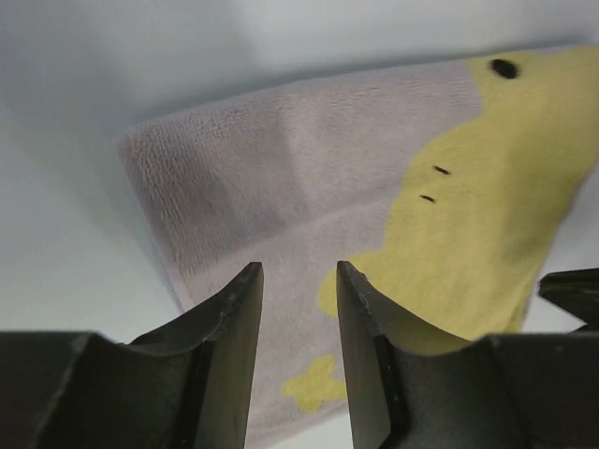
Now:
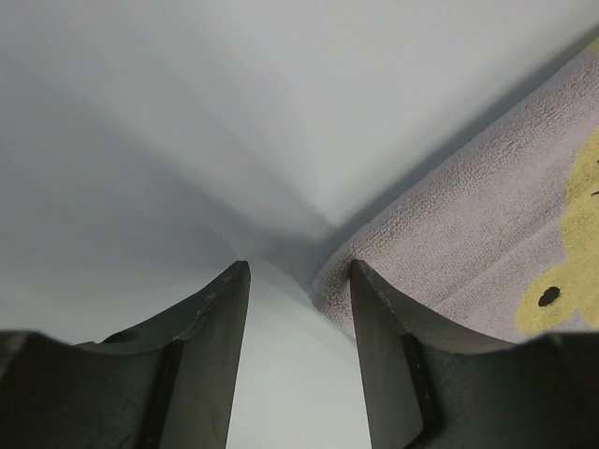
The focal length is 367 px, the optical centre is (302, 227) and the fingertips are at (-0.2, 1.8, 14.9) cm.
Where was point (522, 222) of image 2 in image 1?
[359, 187]
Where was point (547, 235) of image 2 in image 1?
[376, 214]
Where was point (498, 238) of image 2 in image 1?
[334, 192]
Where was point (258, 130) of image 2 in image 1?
out of view
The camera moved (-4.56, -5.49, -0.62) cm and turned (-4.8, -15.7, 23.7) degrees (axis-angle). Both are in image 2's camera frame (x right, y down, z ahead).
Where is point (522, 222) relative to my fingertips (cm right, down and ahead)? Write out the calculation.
Match in image 1: (359, 187)
Lens distortion: small
With the camera's turn undone = (359, 187) rotated by (4.8, 15.7, -23.7) degrees = (438, 108)
Disparity in y = 108 - 222 = -114 px
Pixels from centre = 108 - 227 = -119 px
Depth = (focal length * move down - pixels from centre * move ahead) / disparity = (367 * (-5.49) - (-119) * (-0.62)) / (-114) = (-2014.83 - 73.78) / (-114) = -2088.61 / (-114) = 18.3 cm
Right of the camera = (x - centre x) * depth / focal length = (522 - 302) * 18.3 / 367 = 11.0 cm
Down from the camera = (y - centre y) * depth / focal length = (222 - 227) * 18.3 / 367 = -0.2 cm
From the fingertips = (right, down, depth) - fingertips = (11.0, -0.2, 18.3) - (-0.2, 1.8, 14.9) = (11.2, -2.0, 3.4) cm
Between the fingers? no
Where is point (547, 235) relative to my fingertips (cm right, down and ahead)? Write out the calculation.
Match in image 1: (376, 214)
Lens distortion: small
With the camera's turn undone = (376, 214) rotated by (4.8, 15.7, -23.7) degrees = (468, 127)
Disparity in y = 127 - 235 = -108 px
Pixels from centre = 127 - 227 = -100 px
Depth = (focal length * move down - pixels from centre * move ahead) / disparity = (367 * (-5.49) - (-100) * (-0.62)) / (-108) = (-2014.83 - 62) / (-108) = -2076.83 / (-108) = 19.2 cm
Right of the camera ~ 13.0 cm
Down from the camera ~ 0.4 cm
From the fingertips = (right, down, depth) - fingertips = (13.0, 0.4, 19.2) - (-0.2, 1.8, 14.9) = (13.2, -1.4, 4.3) cm
Between the fingers? no
